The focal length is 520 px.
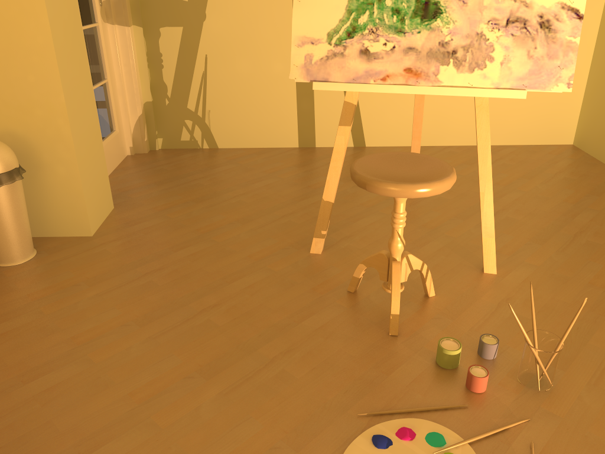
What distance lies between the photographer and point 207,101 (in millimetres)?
3635

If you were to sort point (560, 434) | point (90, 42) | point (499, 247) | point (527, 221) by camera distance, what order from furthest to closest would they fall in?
point (90, 42), point (527, 221), point (499, 247), point (560, 434)

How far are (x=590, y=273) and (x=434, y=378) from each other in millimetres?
1005

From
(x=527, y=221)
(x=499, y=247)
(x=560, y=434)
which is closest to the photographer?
(x=560, y=434)

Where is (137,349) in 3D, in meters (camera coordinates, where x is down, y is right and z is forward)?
(0.41, -0.55, 1.75)

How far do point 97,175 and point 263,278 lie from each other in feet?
3.49

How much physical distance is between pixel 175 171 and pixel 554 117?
2666 millimetres

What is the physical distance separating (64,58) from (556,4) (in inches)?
76.7

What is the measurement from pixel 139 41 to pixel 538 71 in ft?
8.34

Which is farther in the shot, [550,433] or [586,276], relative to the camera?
[586,276]

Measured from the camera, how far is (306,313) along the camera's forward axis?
6.35 ft

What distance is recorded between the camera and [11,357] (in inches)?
67.5

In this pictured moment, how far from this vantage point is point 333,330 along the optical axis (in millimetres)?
1840

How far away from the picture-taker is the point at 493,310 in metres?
1.94

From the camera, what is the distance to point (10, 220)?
219cm

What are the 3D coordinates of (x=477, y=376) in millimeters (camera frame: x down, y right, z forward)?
(440, 517, 1546)

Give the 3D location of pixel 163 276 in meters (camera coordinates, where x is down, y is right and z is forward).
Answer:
(0.20, -0.58, 2.18)

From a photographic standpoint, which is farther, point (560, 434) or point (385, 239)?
point (385, 239)

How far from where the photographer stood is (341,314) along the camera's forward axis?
1922mm

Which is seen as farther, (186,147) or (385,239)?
(186,147)

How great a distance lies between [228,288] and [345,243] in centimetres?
62

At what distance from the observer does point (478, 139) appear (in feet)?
6.75

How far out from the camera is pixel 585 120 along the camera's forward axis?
3.65m
